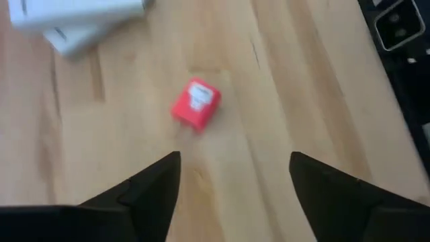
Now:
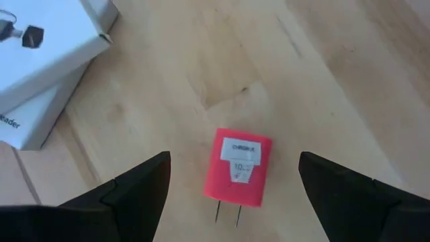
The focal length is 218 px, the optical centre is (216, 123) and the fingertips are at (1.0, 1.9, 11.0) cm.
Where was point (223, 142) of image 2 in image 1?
[192, 84]
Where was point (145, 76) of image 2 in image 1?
[158, 42]
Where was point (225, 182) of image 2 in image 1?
[186, 106]
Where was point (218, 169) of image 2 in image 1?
[185, 97]
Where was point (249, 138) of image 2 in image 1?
[208, 87]
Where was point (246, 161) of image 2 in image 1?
[201, 99]
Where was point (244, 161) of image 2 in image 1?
[200, 98]
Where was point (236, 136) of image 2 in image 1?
[201, 84]
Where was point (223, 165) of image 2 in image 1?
[188, 96]
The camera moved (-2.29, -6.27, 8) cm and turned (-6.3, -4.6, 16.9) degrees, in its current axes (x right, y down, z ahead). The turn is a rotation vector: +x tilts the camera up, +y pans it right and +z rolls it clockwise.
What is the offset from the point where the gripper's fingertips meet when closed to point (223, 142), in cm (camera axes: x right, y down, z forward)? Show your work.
In image 1: (192, 84)
Lens distortion: small
Corrected for the turn = (192, 84) rotated by (6.3, 4.6, -16.9) degrees = (195, 66)
Parallax in y = 66 - 142 = -76 px
Pixels from centre = 66 - 123 = -57 px
Depth = (focal length * move down - pixels from centre * move ahead) / parallax = (218 * (-6.27) - (-57) * 8) / (-76) = (-1366.86 - (-456)) / (-76) = -910.86 / (-76) = 12.0 cm
Right of the camera = (x - centre x) * depth / focal length = (223 - 216) * 12.0 / 218 = 0.4 cm
Down from the camera = (y - centre y) * depth / focal length = (142 - 123) * 12.0 / 218 = 1.0 cm
From the fingertips = (right, down, depth) - fingertips = (0.4, 1.0, 12.0) - (1.0, 1.9, 11.0) = (-0.6, -0.9, 1.0) cm
If I closed now, would that point be between the fingertips? maybe
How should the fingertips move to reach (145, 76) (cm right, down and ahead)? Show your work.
In image 1: (158, 42)
Lens distortion: small
Corrected for the turn = (158, 42) rotated by (6.3, 4.6, -16.9) degrees = (149, 35)
Parallax in y = 35 - 76 = -41 px
Pixels from centre = 35 - 123 = -88 px
Depth = (focal length * move down - pixels from centre * move ahead) / parallax = (218 * (-6.27) - (-88) * 8) / (-41) = (-1366.86 - (-704)) / (-41) = -662.86 / (-41) = 16.2 cm
Right of the camera = (x - centre x) * depth / focal length = (145 - 216) * 16.2 / 218 = -5.3 cm
Down from the camera = (y - centre y) * depth / focal length = (76 - 123) * 16.2 / 218 = -3.5 cm
From the fingertips = (right, down, depth) - fingertips = (-5.3, -3.5, 16.2) - (1.0, 1.9, 11.0) = (-6.3, -5.4, 5.2) cm
If I closed now, would that point be between the fingertips? no
